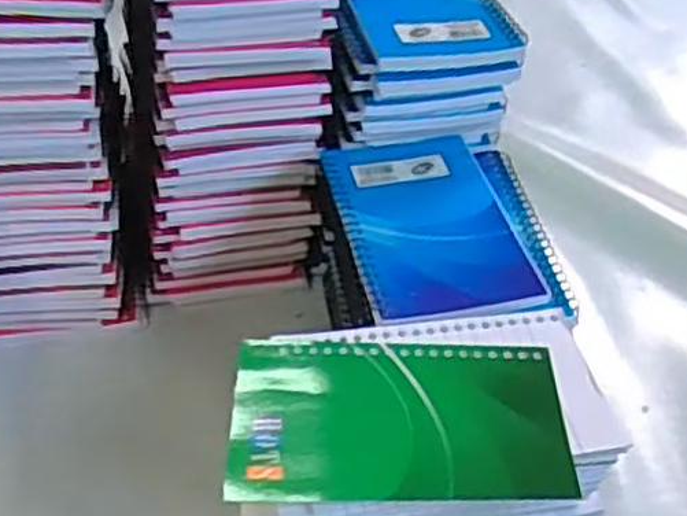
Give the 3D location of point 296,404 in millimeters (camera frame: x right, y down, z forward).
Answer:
(-18, 58, 380)

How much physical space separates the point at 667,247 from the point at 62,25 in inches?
16.07

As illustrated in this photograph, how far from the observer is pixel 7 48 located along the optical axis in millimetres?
449

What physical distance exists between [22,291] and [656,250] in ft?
1.308

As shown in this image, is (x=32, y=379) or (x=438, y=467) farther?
(x=32, y=379)

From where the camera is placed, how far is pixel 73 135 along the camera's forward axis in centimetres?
49.3

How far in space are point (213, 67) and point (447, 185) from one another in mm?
133

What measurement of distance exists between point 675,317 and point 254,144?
0.281 metres

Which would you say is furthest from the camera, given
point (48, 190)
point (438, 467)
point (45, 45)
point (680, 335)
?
point (680, 335)

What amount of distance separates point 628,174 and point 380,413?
1.293ft

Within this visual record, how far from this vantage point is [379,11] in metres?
0.513

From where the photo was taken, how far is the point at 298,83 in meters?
0.498

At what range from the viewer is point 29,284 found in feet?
1.782

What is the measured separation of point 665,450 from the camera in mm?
508

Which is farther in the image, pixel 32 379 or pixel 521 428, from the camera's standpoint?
pixel 32 379

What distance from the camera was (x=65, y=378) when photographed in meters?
0.539

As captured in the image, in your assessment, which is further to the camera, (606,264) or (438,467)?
(606,264)

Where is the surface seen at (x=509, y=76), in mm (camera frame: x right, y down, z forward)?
(90, -98, 508)

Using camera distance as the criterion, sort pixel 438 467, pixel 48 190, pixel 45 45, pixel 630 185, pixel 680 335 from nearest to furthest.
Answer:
pixel 438 467 < pixel 45 45 < pixel 48 190 < pixel 680 335 < pixel 630 185

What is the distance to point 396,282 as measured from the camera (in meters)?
0.435

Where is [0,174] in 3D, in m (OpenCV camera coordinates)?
(-0.175, -0.043, 0.504)

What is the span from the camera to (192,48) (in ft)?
1.543

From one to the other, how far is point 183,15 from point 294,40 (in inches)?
2.21
